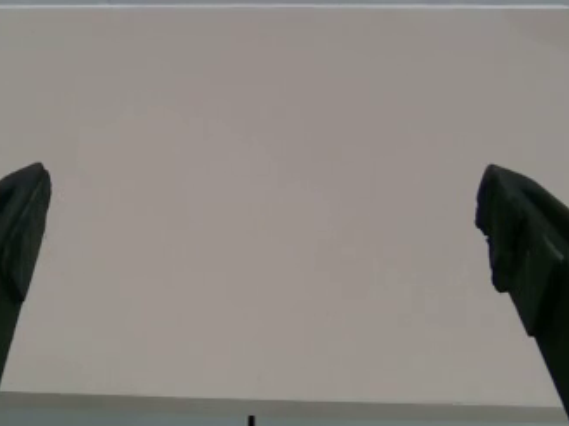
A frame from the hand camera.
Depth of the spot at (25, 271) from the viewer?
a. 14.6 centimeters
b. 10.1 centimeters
b
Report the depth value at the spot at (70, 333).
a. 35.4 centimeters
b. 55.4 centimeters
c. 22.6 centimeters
a
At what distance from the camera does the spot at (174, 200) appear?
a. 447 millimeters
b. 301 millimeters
a
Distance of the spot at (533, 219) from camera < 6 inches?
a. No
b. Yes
b
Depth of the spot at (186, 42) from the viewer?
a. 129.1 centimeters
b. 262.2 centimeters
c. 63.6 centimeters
c
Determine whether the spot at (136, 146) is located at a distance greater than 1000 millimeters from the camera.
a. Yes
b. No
b
